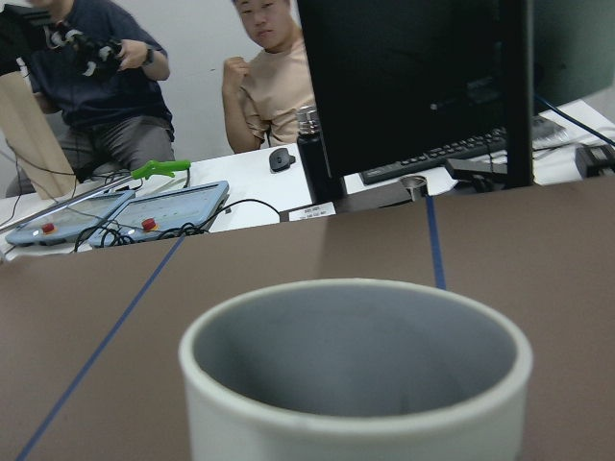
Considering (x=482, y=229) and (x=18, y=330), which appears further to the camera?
(x=18, y=330)

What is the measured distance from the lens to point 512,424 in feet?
0.30

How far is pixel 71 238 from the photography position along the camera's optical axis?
107.0 cm

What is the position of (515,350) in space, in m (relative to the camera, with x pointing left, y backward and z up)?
(-0.054, -0.116, -0.032)

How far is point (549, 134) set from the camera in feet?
3.12

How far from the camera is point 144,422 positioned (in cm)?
41.4

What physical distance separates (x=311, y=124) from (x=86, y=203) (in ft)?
2.61

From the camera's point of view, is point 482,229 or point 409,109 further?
point 409,109

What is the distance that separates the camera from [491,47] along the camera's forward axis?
26.12 inches

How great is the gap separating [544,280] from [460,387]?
37.6cm

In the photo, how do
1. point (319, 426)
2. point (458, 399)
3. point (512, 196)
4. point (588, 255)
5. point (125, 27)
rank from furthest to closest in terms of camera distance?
point (125, 27) → point (512, 196) → point (588, 255) → point (458, 399) → point (319, 426)

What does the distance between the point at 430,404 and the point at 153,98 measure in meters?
1.83

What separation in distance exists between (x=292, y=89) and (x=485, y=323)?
1485mm

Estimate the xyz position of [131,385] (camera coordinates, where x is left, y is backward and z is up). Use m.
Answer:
(0.184, -0.461, -0.163)

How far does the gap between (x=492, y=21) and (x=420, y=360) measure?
65.5 cm

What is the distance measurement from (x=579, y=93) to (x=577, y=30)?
0.367 ft

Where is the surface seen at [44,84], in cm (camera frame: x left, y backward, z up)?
(98.5, -165.2, 53.8)

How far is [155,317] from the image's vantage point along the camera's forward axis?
55.7 cm

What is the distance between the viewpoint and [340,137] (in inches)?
26.77

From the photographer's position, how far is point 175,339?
1.671 ft

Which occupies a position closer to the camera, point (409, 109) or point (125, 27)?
point (409, 109)

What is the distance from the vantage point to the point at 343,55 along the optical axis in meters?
0.62

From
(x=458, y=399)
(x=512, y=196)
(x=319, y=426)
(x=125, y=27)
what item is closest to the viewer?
(x=319, y=426)
